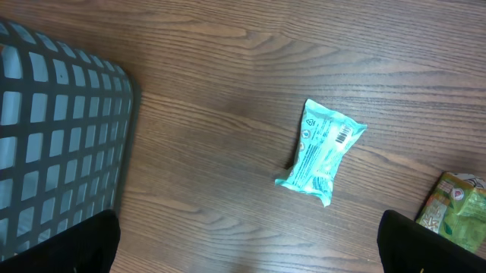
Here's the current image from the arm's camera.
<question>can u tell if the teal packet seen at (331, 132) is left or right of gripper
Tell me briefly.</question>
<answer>Relative to the end effector, the teal packet seen at (331, 132) falls on the right.</answer>
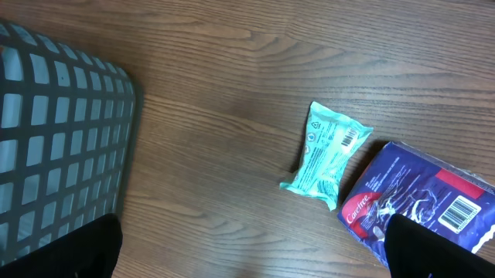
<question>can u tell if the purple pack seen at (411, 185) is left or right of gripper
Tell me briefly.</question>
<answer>Relative to the end effector, the purple pack seen at (411, 185) falls on the right.</answer>
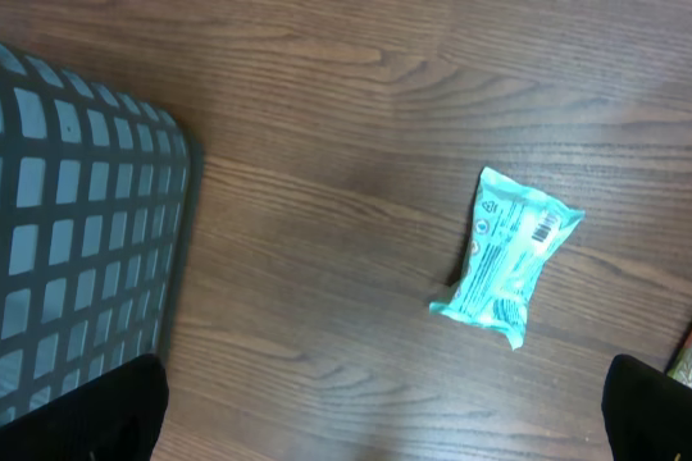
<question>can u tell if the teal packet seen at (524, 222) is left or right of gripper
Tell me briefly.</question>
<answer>Relative to the end effector, the teal packet seen at (524, 222) falls on the right.</answer>
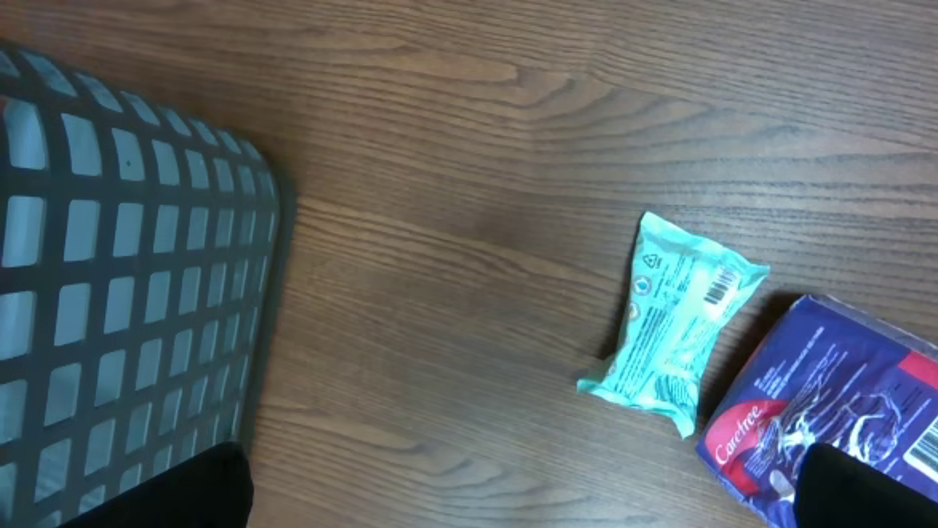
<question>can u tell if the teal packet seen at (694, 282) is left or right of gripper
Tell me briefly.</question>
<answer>Relative to the end effector, the teal packet seen at (694, 282) falls on the right.</answer>
